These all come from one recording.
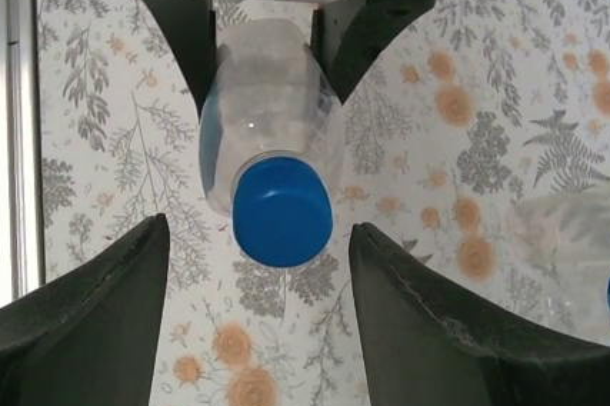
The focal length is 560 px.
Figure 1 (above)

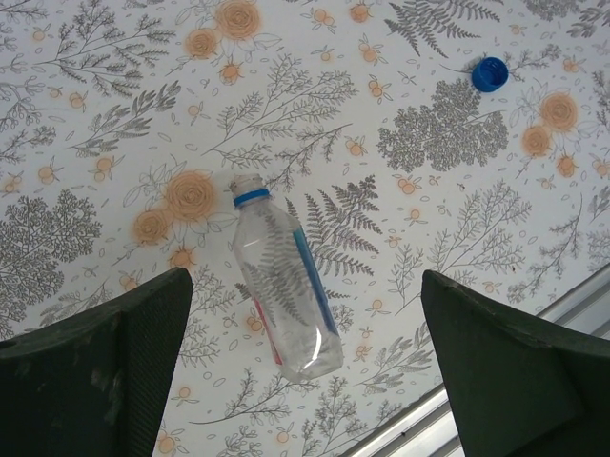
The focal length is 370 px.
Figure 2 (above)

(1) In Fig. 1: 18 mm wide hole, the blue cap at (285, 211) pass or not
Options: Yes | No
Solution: No
